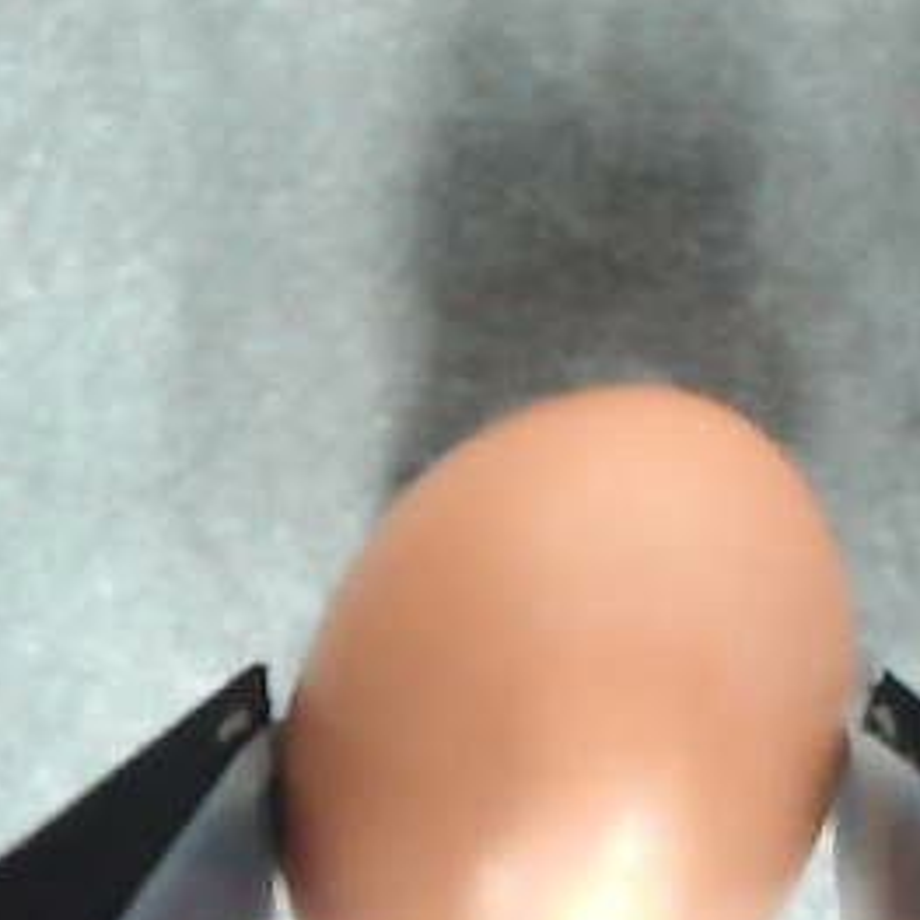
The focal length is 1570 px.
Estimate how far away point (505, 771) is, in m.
0.104
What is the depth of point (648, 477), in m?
0.114
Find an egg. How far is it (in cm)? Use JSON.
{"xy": [557, 764], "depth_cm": 10.4}
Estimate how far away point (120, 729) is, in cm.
15.9
